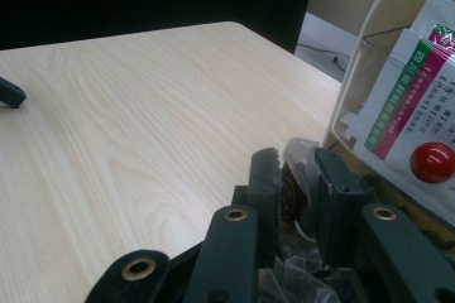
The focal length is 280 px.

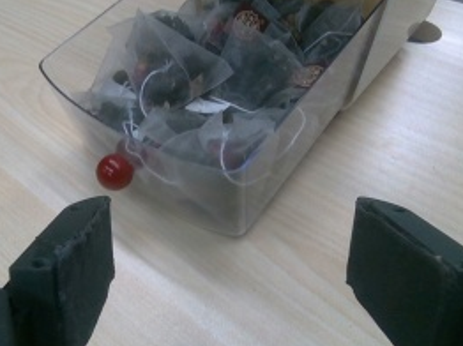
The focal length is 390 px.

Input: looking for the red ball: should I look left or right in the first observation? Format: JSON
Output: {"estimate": "right"}
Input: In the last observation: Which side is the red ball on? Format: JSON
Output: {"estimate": "left"}
